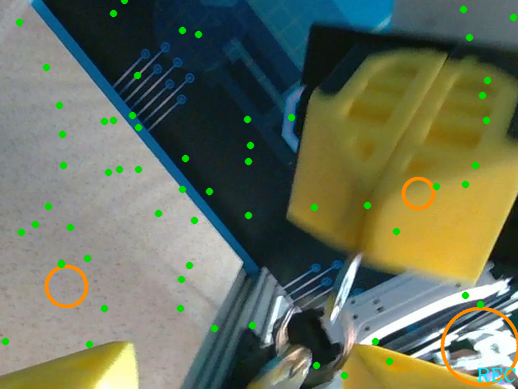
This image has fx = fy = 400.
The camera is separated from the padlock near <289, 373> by 46.2 cm.
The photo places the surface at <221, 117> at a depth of 78.4 cm.
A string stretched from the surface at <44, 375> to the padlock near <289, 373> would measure 43.7 cm.
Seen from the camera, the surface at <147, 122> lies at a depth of 81.3 cm.
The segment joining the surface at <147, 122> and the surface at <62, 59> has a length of 19.2 cm.
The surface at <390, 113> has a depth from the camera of 9.7 cm.
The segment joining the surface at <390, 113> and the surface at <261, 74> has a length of 68.6 cm.
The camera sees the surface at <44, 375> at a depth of 6.9 cm.
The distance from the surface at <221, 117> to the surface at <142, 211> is 27.4 cm.
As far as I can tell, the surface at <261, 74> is 75.3 cm from the camera.
